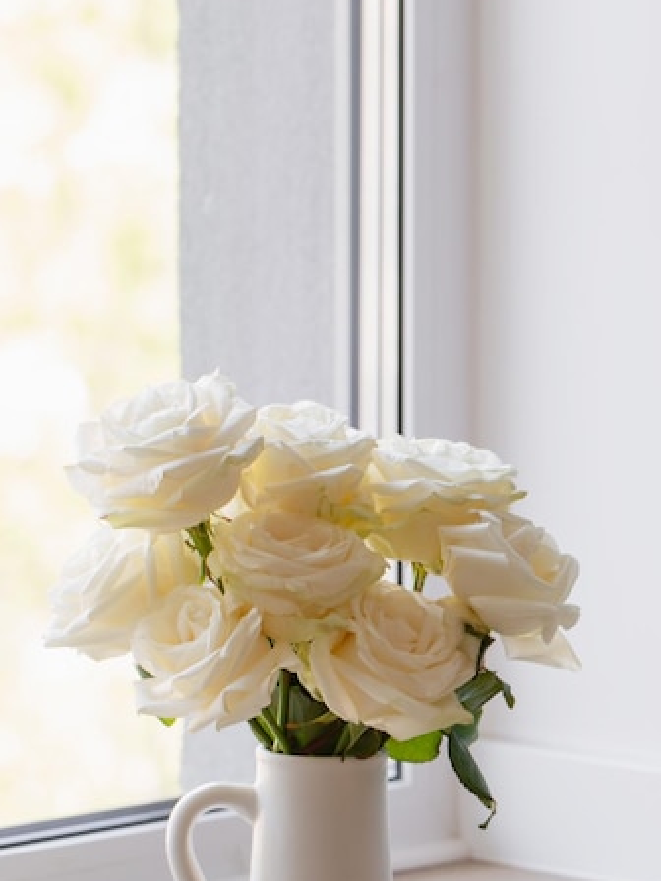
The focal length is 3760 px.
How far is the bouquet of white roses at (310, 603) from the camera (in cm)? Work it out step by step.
Edges: (69, 470), (574, 627)
True size ≈ 28.3 cm
Apparent size = √((574 - 69)² + (627 - 470)²) = 529 px
Depth = focal length × true size / apparent size = 3760 × 28.3 / 529 = 201.1 cm
